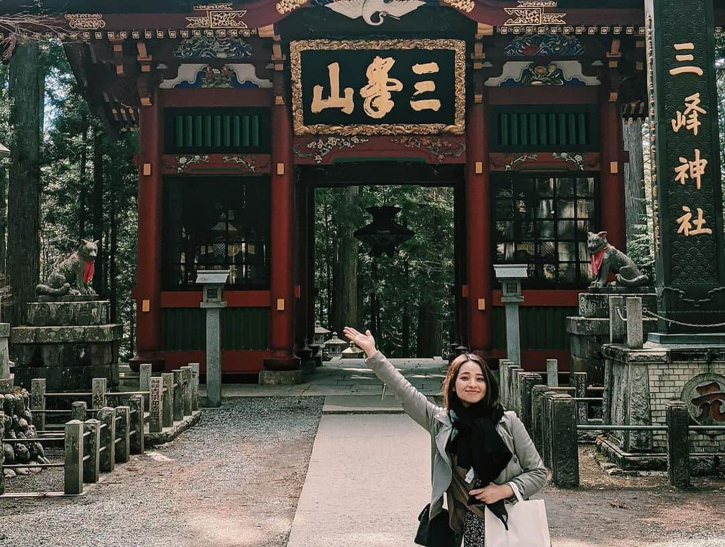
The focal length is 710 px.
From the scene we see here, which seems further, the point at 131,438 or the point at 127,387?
the point at 127,387

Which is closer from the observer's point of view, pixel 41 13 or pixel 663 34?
pixel 663 34

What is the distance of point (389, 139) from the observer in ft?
44.3

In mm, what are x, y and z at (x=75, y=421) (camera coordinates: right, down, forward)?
(-2553, 1320, 6332)

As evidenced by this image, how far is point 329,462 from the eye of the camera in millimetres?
7230

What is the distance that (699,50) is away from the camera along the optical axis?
7727 millimetres

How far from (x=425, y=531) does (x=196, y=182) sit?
11380 millimetres

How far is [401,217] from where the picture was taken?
2703cm

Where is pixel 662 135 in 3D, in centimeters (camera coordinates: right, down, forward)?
(323, -149, 768)

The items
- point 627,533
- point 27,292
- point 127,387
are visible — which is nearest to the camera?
point 627,533

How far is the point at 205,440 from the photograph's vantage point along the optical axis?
8.77 meters

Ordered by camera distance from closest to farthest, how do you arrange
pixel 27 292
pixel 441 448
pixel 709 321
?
1. pixel 441 448
2. pixel 709 321
3. pixel 27 292

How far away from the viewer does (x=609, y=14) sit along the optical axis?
12.4 m

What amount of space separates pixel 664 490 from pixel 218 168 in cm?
981

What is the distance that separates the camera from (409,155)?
531 inches

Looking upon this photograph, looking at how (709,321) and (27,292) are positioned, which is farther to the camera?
(27,292)

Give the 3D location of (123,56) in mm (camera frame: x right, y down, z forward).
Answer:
(-4422, -4030, 13188)

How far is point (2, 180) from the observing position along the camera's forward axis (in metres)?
22.0

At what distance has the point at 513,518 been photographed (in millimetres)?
2990

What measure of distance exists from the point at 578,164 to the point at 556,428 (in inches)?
319

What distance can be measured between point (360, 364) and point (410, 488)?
1225cm

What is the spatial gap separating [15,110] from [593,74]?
558 inches

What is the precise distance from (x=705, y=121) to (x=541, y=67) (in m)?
6.49
